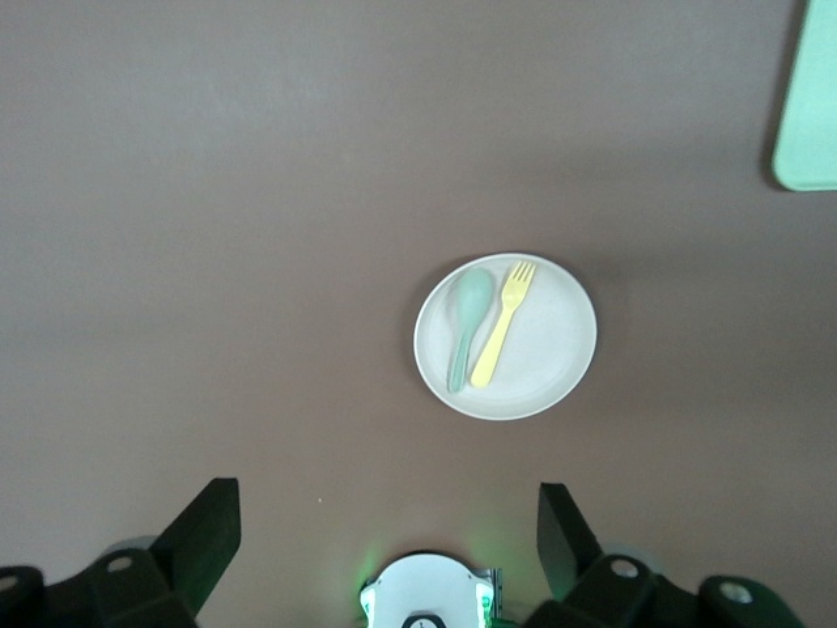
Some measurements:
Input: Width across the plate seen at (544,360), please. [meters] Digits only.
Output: 0.202
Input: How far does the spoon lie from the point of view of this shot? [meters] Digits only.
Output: 0.539
